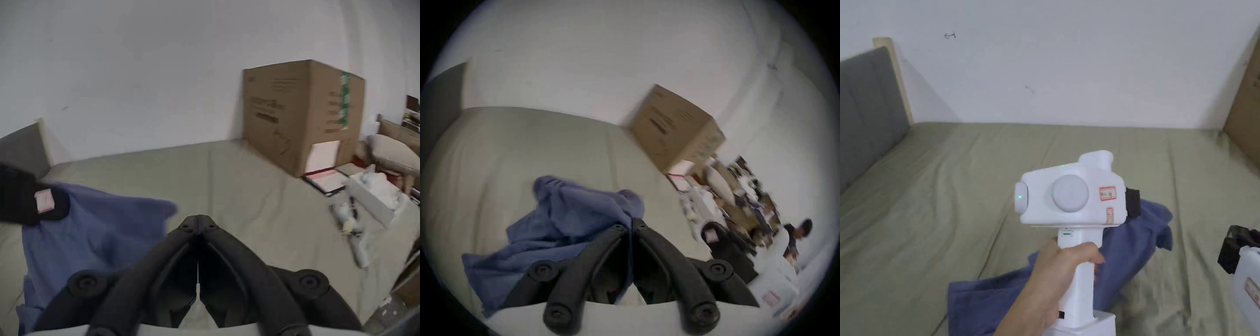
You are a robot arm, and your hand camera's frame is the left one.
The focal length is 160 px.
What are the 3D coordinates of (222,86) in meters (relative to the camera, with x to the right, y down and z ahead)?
(0.090, -0.529, 0.960)

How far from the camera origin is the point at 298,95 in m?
0.552

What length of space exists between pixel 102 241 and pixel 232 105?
3.408 ft

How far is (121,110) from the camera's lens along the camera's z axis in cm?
86.7

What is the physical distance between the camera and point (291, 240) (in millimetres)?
385

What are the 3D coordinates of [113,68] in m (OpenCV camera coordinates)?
(-0.583, -0.600, 0.729)

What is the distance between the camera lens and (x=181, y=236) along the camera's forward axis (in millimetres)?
85

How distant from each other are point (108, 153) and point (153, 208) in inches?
28.67

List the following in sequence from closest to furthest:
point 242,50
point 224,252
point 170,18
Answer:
point 224,252, point 170,18, point 242,50

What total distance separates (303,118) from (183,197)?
1.840 feet

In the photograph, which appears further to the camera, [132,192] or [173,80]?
[173,80]

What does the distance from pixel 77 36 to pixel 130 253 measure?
1.243 metres

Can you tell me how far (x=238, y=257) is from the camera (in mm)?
68

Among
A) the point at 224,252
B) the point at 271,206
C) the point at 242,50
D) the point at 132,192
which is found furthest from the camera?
the point at 242,50

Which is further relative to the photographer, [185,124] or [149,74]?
[185,124]

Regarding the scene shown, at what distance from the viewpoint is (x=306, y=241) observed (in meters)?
0.370

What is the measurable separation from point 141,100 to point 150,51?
313 millimetres

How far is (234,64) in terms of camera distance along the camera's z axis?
2.955 feet

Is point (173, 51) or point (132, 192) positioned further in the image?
point (173, 51)

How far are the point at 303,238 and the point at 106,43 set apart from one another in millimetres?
1328

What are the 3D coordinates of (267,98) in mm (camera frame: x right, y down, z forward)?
(315, -367, 778)

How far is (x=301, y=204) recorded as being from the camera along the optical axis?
0.504m

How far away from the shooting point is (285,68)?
578 mm
